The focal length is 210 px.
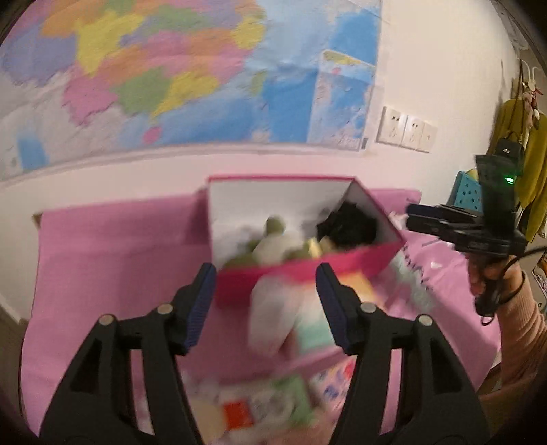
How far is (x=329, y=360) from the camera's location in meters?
0.206

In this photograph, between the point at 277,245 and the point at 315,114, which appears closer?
the point at 277,245

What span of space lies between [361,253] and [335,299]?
0.602ft

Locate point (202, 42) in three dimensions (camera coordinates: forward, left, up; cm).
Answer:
(22.3, 9.3, 25.2)

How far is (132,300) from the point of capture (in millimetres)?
239

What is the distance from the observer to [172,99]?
26.5cm

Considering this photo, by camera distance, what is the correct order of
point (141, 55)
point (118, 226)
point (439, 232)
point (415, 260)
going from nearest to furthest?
point (439, 232) → point (141, 55) → point (118, 226) → point (415, 260)

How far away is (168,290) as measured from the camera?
267 mm

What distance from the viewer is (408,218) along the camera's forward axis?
203 millimetres

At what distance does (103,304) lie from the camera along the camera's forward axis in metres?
0.218

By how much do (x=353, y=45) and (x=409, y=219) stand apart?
32.3 cm

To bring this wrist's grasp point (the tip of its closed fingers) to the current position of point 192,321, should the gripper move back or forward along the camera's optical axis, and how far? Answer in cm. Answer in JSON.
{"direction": "back", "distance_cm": 5.7}

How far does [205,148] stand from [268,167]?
0.396 ft

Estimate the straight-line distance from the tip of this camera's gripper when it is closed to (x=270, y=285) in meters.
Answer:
0.047

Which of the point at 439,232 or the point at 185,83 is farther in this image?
the point at 185,83

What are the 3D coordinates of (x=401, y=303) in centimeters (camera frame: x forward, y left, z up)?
(27.4, -22.7, -14.7)

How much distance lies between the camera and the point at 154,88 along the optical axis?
24.5 centimetres

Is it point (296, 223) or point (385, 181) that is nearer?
point (296, 223)

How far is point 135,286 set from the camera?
259 millimetres

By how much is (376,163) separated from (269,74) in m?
0.324

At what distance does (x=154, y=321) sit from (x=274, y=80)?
0.344 metres

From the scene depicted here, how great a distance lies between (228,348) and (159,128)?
0.330 metres

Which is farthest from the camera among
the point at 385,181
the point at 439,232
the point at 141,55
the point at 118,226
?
the point at 385,181

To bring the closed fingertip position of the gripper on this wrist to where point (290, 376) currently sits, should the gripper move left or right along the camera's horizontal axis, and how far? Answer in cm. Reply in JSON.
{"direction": "right", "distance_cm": 2.8}

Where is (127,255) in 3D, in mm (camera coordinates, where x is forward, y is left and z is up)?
(304, 240, -70)

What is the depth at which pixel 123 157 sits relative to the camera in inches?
11.47

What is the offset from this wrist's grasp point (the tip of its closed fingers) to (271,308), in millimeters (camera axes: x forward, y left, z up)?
(29, -5, -41)
